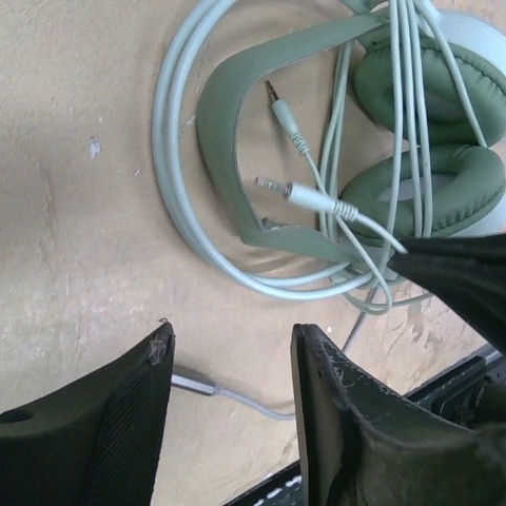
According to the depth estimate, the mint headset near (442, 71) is 0.242 m from the camera.
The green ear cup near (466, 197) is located 0.172 m from the end effector's fingertips.
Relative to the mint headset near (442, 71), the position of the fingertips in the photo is lower.
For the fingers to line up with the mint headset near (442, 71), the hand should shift 0.102 m right.
